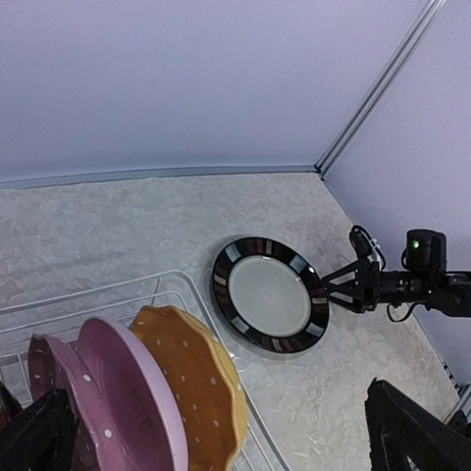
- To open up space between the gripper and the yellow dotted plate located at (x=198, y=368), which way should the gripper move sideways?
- Right.
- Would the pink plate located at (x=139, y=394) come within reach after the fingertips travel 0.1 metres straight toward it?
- No.
